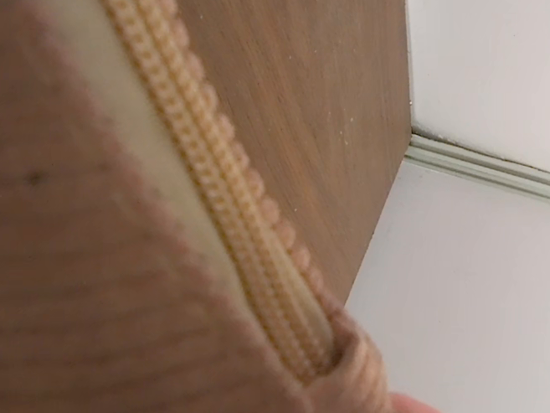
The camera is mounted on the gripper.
Now find how far the spot at x=509, y=269 is from the spot at x=277, y=59. (in centimeters) Digits only.
=> 47.0
Looking at this photo, what's the depth of the spot at x=452, y=80 (centimeters)? Digits only.
=> 68.9
Report the depth value at the spot at x=509, y=269. (in centimeters) Digits only.
=> 70.8
